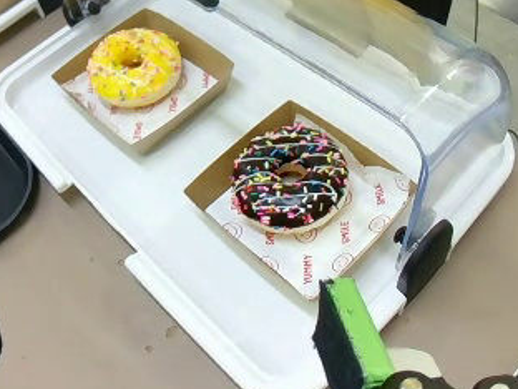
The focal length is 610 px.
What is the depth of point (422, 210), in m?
0.37
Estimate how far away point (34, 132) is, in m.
0.60
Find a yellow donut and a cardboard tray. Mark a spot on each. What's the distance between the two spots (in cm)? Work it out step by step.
Yellow donut: at (136, 67), depth ≈ 57.9 cm
Cardboard tray: at (196, 50), depth ≈ 59.6 cm
Difference in the image plane ≈ 6.0 cm
Depth difference = 59.6 − 57.9 = 1.7 cm
Distance = √(difference in the image plane² + depth difference²) = √(6.0² + 1.7²) = 6.2 cm
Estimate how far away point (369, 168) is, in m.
0.48
